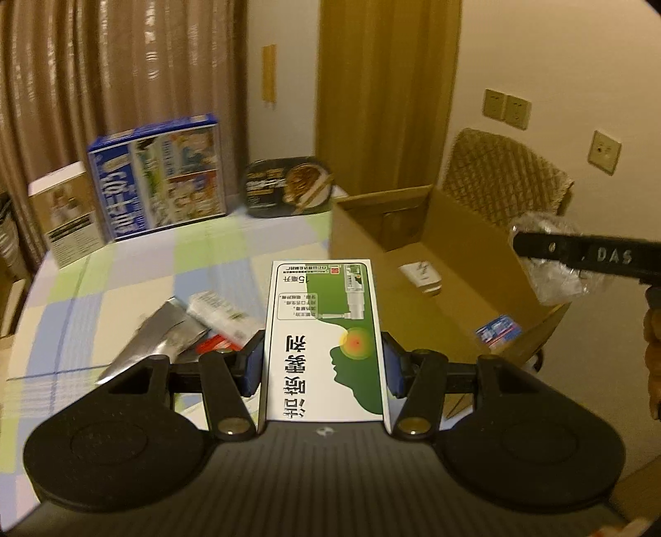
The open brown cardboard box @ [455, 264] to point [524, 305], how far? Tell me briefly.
Going straight from the open brown cardboard box @ [455, 264] to point [524, 305] covers 16.2 cm.
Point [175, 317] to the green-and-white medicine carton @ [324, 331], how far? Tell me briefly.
Going straight from point [175, 317] to the green-and-white medicine carton @ [324, 331] covers 33.4 cm.
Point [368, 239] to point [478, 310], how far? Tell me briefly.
Going straight from point [368, 239] to point [478, 310] covers 24.6 cm.
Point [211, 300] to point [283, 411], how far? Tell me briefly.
Going straight from point [211, 300] to point [283, 411] covers 35.1 cm.
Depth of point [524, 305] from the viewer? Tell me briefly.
From the lens, point [524, 305] is about 39.8 cm away.
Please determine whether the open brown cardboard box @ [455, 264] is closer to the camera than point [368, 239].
no
